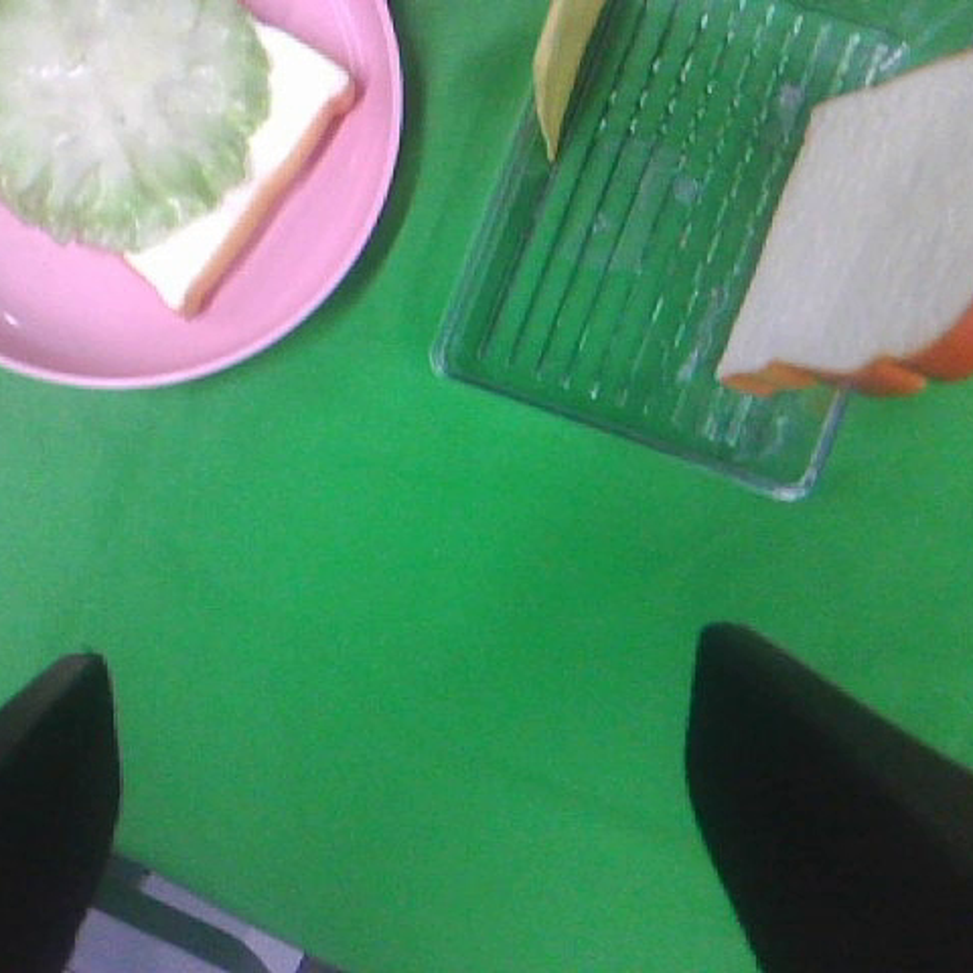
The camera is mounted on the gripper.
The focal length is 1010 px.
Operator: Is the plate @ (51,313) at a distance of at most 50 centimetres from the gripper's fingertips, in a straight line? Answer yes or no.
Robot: yes
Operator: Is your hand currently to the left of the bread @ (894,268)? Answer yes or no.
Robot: yes
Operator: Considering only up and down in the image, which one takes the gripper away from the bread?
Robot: down
